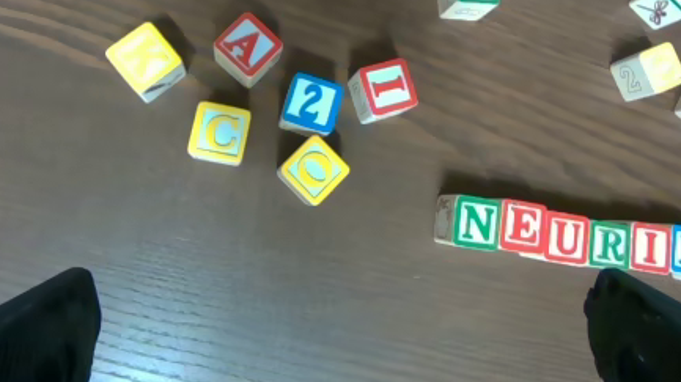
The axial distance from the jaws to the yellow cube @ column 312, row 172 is 6.9 inches.
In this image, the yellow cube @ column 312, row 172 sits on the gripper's left.
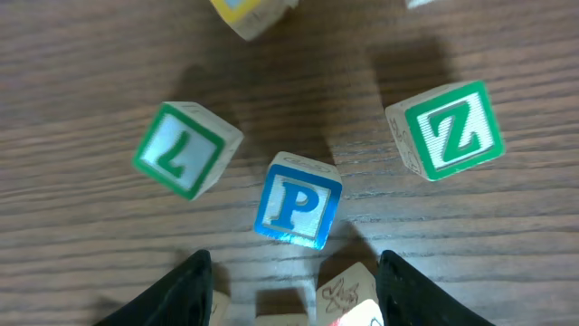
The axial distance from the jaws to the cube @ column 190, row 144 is 1.4 inches.
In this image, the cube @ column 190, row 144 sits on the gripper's left.
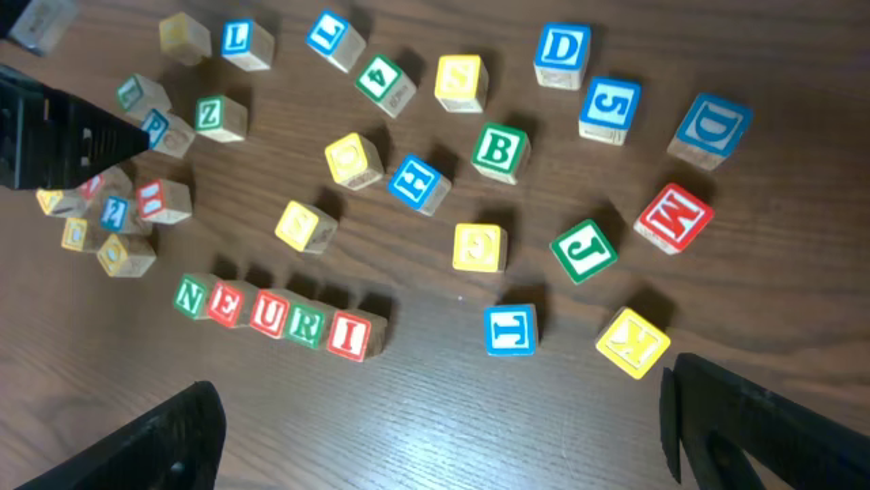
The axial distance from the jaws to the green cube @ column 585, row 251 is 6.7 inches.
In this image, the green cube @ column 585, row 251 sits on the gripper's right.
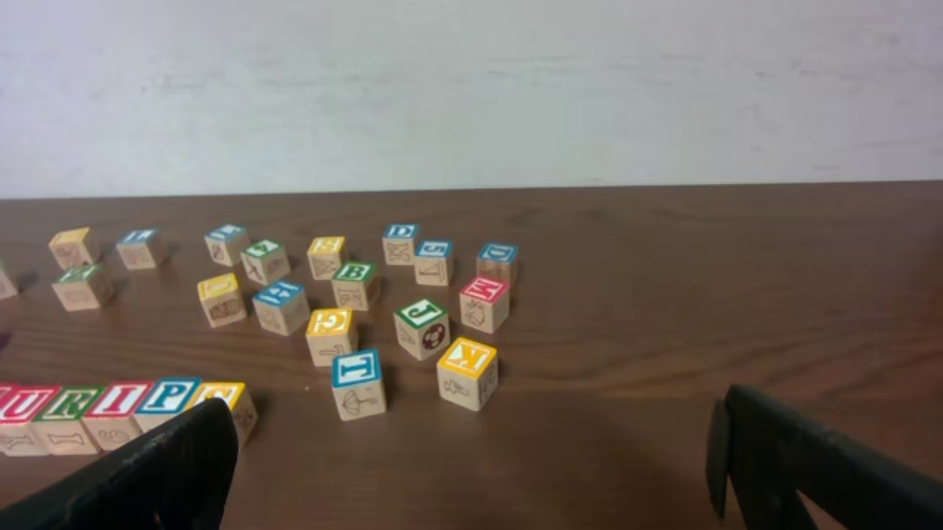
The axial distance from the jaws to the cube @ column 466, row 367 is 6.9 inches.
